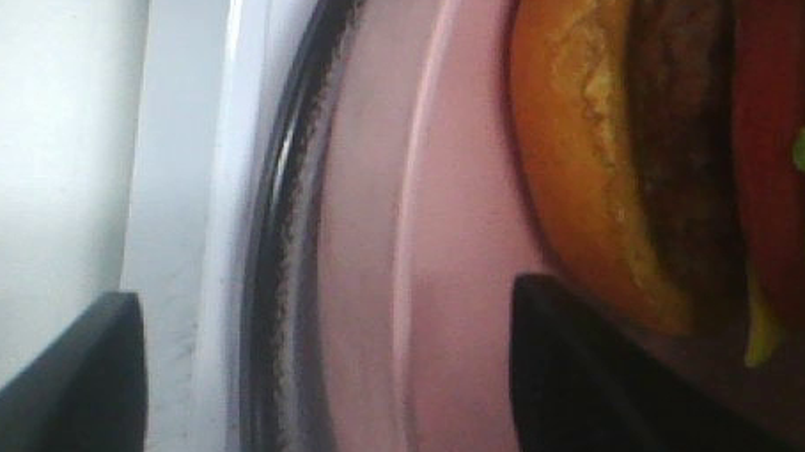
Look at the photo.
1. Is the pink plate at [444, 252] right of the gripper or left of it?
right
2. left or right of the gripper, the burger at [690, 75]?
right
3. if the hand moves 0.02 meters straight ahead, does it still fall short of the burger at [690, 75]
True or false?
true
